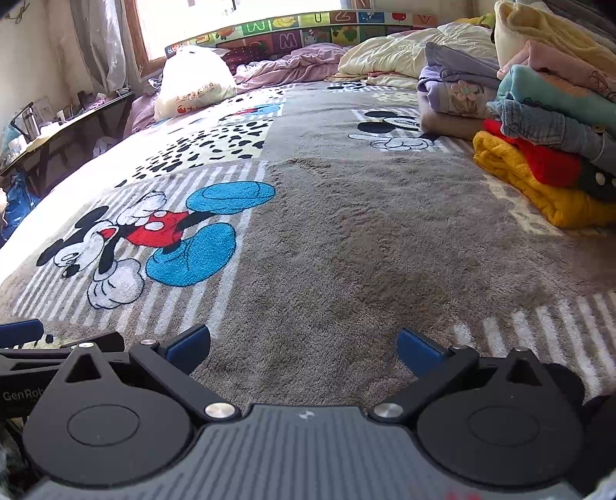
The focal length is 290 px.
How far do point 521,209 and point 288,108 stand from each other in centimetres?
61.5

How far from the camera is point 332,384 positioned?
14.8cm

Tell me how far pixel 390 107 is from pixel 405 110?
39 mm

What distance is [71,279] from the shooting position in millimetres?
249

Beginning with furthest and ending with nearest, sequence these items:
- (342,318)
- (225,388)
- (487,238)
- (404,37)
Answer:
(404,37) > (487,238) > (342,318) > (225,388)

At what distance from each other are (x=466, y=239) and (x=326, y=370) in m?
0.16

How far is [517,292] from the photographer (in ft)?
0.55

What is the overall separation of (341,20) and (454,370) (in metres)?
1.82

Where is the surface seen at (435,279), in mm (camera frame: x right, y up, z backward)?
(94, -14, -190)

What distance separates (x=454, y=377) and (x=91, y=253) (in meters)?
0.37

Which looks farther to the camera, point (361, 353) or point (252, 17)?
point (252, 17)

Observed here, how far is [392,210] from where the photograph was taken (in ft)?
0.85

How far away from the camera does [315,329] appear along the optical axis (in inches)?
6.98

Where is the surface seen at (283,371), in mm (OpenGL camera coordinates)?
(-12, -65, -158)

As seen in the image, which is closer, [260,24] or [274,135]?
[274,135]

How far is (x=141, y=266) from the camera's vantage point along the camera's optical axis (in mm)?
248

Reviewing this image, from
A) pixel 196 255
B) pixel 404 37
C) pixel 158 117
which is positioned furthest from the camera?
pixel 158 117

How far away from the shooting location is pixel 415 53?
2.328ft

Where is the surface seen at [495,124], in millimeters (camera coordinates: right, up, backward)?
(242, 172, -274)

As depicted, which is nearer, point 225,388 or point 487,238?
point 225,388

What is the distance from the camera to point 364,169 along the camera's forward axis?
0.34 metres

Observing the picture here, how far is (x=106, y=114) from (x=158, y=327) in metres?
2.18

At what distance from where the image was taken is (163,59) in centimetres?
134.5
